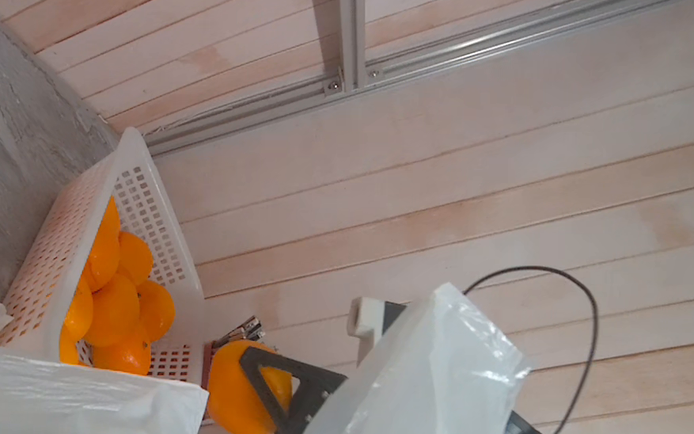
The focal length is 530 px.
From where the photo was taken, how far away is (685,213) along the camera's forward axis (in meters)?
0.84

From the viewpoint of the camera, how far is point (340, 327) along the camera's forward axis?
0.81 m

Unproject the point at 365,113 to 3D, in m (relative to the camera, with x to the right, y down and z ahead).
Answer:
(0.017, -0.146, 0.877)

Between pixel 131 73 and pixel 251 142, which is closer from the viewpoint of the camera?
pixel 131 73

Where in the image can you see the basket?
(75, 237)

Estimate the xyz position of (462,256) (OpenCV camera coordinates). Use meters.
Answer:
(0.151, 0.056, 0.831)

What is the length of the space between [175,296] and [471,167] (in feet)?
1.52

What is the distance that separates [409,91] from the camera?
0.89 meters

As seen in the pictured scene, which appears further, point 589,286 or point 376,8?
point 589,286

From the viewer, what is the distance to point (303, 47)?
2.584 ft

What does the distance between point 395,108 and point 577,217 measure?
284 millimetres

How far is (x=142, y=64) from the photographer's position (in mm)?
691

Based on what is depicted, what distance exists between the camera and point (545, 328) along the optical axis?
0.81 metres

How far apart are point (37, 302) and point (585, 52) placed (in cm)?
81.4

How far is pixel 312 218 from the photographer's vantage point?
841 millimetres

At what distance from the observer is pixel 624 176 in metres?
0.86

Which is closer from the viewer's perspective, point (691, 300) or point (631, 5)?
point (691, 300)

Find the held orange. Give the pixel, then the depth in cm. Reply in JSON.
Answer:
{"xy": [244, 390], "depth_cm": 42.8}

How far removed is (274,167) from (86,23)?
1.172 feet
